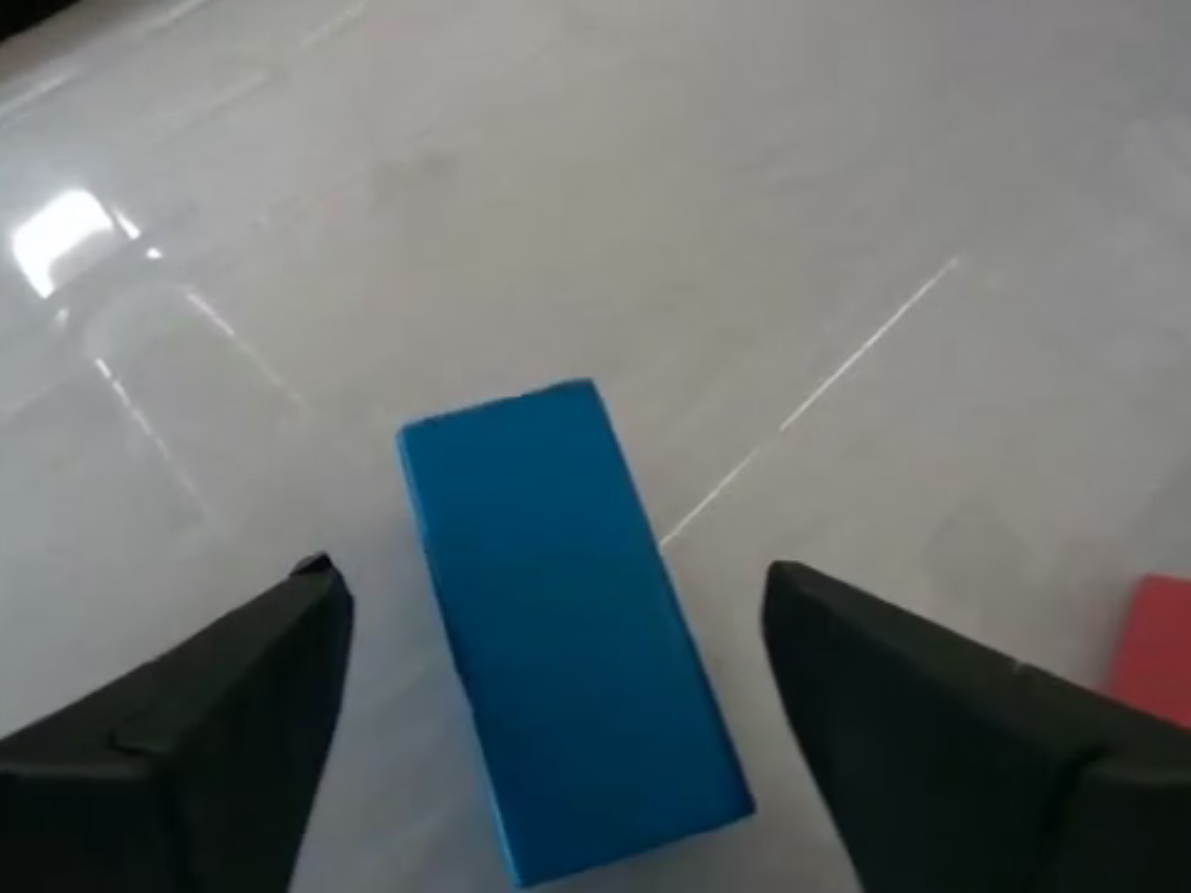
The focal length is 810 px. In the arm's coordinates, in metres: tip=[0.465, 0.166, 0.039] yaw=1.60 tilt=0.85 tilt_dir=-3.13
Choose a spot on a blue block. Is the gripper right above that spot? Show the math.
Blue block: at (616, 780)
Where the gripper would land: (562, 594)
Offset right in the image ≈ 0.004 m
Offset up in the image ≈ -0.024 m
Image right, in the arm's axes = (cos(yaw), sin(yaw)) = (cos(1.60), sin(1.60)) = (-0.029, 1.000)
Image up, in the arm's axes = (-sin(yaw), cos(yaw)) = (-1.000, -0.029)
Move = offset right × image right + offset up × image up = 0.004 × (-0.029, 1.000) + (-0.024) × (-1.000, -0.029) = (0.024, 0.005) m
New position = tip + move = (0.465, 0.166) + (0.024, 0.005) = (0.489, 0.171) m
Length of the move = √(0.024² + 0.005²) = 0.025 m
Lined up (within 0.02 m)? 0.025 ≥ 0.02, so no
